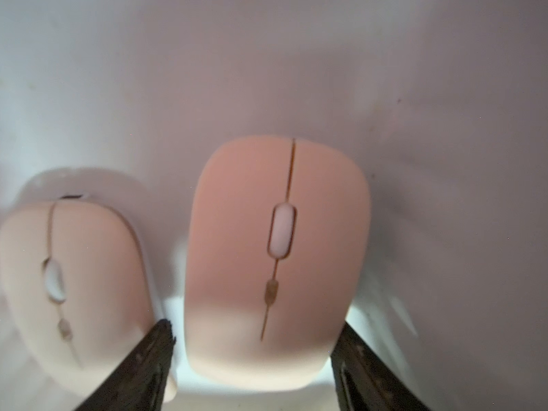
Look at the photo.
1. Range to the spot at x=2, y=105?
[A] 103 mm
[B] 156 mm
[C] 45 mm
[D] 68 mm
D
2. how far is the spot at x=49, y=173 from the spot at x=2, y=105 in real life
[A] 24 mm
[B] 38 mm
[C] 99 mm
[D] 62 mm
A
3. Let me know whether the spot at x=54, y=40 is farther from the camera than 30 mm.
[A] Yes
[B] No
A
